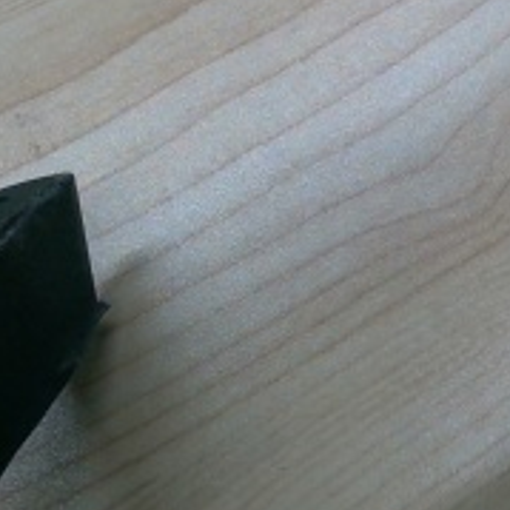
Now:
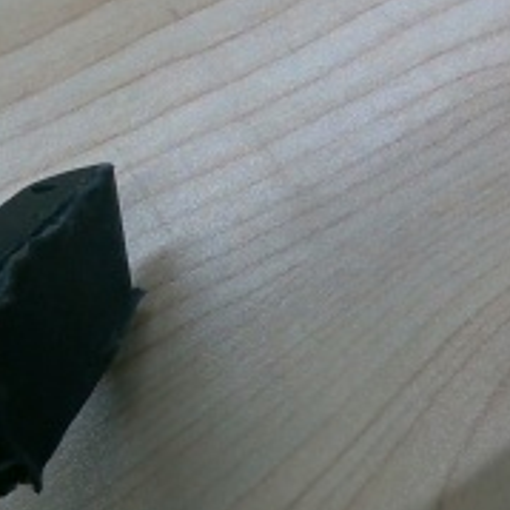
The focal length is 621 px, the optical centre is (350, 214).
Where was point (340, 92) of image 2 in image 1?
[217, 251]
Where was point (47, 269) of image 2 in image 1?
on the gripper
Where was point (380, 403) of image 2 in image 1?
out of view
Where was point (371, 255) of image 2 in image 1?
[235, 466]
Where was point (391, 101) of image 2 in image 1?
[276, 263]
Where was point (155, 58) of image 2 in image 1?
hidden
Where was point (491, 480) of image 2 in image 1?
out of view
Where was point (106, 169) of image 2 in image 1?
on the gripper
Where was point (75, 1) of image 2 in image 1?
out of view
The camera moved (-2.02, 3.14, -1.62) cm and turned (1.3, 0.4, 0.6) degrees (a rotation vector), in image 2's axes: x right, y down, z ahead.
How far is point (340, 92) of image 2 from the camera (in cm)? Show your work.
Same point in image 1: (217, 251)
Lens distortion: small
Corrected for the turn = (217, 251) rotated by (-1.3, -0.4, -0.6) degrees = (213, 267)
Disparity in y = 267 - 92 = 175 px
Pixels from centre = 267 - 214 = 53 px
Depth = (focal length * move down - pixels from centre * move ahead) / disparity = (621 * 3.14 - 53 * (-1.62)) / 175 = (1949.94 - (-85.86)) / 175 = 2035.8 / 175 = 11.6 cm
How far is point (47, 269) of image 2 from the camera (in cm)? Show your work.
Same point in image 1: it moves with the camera, so can't triangulate
Estimated depth ~ 7.0 cm
